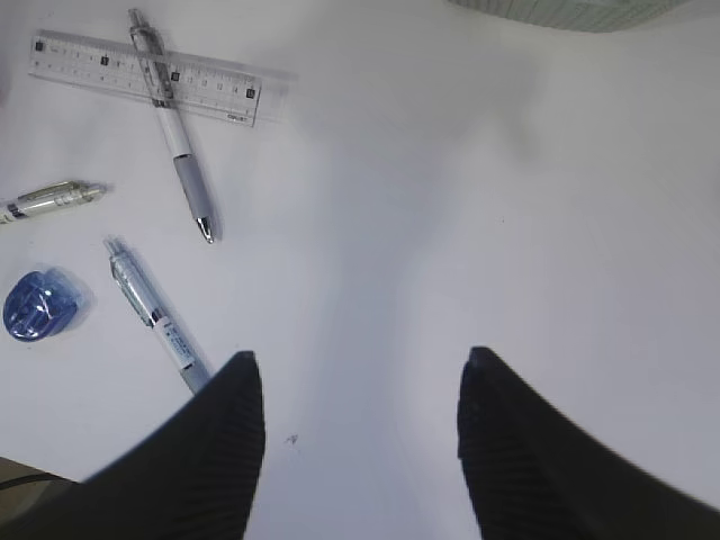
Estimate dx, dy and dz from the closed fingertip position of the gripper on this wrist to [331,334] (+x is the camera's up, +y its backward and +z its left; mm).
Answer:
(-27, -219, 18)

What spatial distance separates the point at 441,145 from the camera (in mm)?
324

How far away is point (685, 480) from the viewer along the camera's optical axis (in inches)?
12.53

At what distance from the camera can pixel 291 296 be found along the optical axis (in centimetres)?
34.2

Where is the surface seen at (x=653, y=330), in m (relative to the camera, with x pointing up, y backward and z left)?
(-0.046, -0.316, -0.165)

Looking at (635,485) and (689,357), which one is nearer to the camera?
(635,485)

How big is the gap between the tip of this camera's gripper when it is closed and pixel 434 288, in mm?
214

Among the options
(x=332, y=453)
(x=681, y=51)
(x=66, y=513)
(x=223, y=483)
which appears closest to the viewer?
(x=66, y=513)

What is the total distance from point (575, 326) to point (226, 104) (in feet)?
0.791

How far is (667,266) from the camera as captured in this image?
31.3 centimetres

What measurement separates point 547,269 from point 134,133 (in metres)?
0.266

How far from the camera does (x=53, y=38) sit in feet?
1.154

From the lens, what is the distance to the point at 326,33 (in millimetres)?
329

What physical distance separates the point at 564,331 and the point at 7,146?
368 mm

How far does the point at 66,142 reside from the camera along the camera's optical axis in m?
0.355

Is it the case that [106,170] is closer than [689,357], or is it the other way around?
[689,357]

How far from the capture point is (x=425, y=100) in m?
0.324

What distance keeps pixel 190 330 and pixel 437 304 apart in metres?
0.157

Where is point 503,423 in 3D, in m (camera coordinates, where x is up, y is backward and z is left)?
(-0.028, -0.090, -0.023)

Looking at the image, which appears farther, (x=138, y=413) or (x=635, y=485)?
(x=138, y=413)

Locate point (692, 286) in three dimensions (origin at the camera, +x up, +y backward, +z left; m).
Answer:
(-0.021, -0.312, -0.185)

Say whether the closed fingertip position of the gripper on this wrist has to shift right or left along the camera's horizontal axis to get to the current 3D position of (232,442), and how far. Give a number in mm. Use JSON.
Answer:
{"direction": "left", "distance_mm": 21}

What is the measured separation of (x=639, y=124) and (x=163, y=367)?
32.0cm

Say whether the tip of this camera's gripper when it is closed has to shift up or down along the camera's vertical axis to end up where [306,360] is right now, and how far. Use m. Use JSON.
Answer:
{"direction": "down", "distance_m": 0.044}

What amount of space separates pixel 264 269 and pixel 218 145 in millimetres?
82

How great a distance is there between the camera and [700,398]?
0.315m

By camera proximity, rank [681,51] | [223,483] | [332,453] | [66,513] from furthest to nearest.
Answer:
1. [332,453]
2. [681,51]
3. [223,483]
4. [66,513]
